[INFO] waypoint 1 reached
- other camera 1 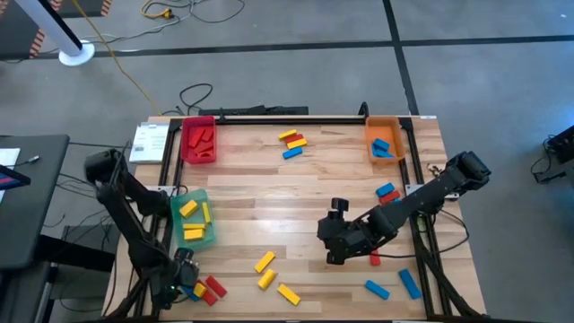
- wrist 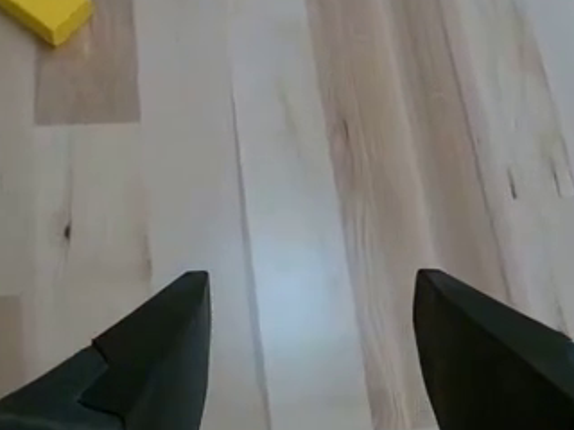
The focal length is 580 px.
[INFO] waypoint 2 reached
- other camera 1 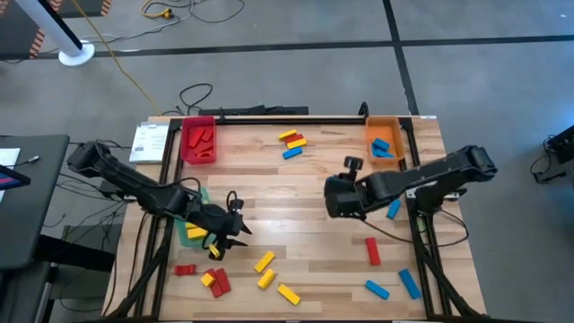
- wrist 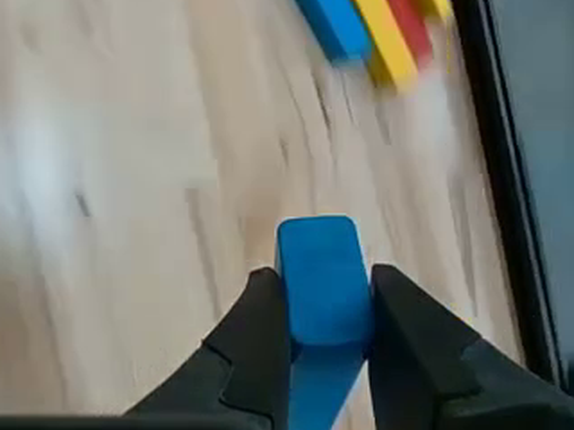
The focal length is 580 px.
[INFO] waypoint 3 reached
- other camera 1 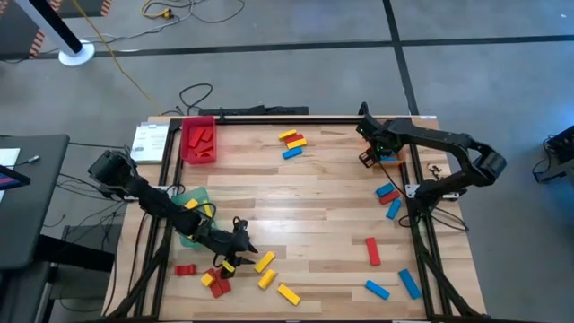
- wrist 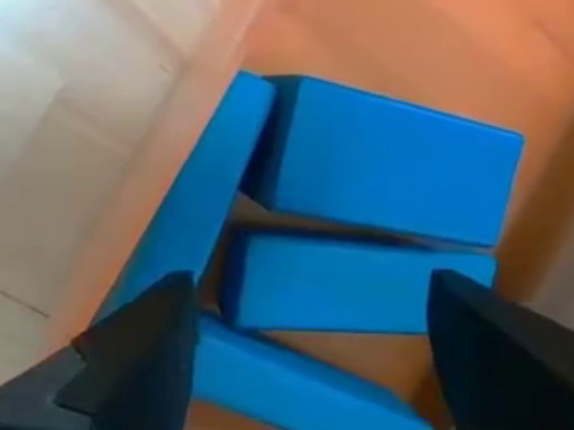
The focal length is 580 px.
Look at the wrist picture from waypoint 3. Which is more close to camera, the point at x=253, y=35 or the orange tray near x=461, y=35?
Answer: the point at x=253, y=35
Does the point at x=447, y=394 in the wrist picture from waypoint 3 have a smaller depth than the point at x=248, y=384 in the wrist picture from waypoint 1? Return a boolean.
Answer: true
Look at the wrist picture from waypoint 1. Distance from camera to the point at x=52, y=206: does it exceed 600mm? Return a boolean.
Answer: false
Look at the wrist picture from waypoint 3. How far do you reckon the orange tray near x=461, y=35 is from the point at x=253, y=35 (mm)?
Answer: about 63mm
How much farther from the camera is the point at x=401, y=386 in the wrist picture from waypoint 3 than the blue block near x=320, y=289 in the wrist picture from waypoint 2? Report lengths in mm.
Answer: 91mm
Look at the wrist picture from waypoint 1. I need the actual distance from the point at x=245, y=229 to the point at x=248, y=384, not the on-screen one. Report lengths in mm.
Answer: about 65mm
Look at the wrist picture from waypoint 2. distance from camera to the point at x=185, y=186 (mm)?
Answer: about 289mm
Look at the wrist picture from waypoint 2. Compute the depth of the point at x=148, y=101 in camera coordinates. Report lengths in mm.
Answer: about 281mm
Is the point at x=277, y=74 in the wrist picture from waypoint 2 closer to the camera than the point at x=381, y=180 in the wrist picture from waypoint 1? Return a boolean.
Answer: false
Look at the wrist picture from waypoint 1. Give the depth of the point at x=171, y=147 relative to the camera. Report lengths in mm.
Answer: about 259mm
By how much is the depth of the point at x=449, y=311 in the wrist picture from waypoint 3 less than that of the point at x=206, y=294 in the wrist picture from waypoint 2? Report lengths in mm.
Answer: 194mm
